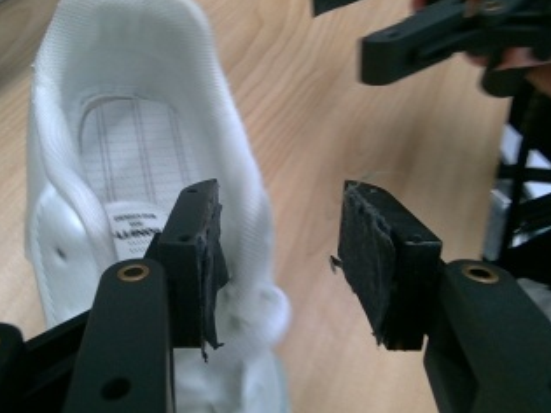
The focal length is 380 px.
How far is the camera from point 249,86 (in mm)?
267

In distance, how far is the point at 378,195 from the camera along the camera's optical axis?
0.098 m

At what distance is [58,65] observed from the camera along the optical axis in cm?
14.2

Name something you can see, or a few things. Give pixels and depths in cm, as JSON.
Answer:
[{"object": "sneaker", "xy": [135, 128], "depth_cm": 18.5}]

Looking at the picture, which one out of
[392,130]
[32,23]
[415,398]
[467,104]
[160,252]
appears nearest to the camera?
[160,252]

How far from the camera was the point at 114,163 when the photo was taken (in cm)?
18.2

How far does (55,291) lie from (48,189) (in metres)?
0.037

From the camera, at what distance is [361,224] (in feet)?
0.312

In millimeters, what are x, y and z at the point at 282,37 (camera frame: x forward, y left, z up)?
(302, -5, 134)

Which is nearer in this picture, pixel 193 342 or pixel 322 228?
pixel 193 342

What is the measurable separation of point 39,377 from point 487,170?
1.255ft

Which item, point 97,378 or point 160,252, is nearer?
point 97,378

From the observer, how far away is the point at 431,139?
13.31 inches

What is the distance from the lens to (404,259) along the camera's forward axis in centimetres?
7.6

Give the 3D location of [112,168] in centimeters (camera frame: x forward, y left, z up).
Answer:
(18.2, 8.1, 1.9)

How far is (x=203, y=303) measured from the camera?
79mm

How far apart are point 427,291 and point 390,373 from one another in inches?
7.14

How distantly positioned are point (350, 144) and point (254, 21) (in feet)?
0.397
